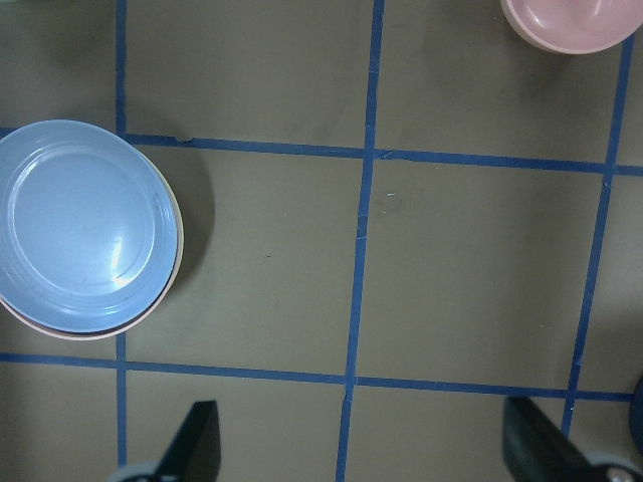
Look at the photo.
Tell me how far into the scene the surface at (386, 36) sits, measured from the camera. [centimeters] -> 44.6 cm
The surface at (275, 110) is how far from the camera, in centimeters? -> 45.8 cm
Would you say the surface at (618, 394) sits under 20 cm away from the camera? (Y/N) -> N
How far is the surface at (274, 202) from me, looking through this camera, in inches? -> 18.6 in
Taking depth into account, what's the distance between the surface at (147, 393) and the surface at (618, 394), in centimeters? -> 51.0 cm
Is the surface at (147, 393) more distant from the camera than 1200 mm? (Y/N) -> N
